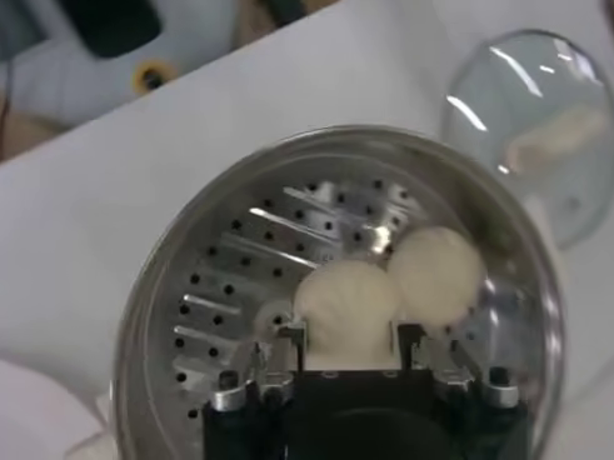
Taking 17 cm as the threshold, is point (254, 261) beyond it from the camera? Answer: Yes.
Is it more than 60 cm from the camera to point (95, 178)? Answer: No.
depth from camera for point (373, 210)
Tell me briefly. Answer: Estimated at 32.0 cm.
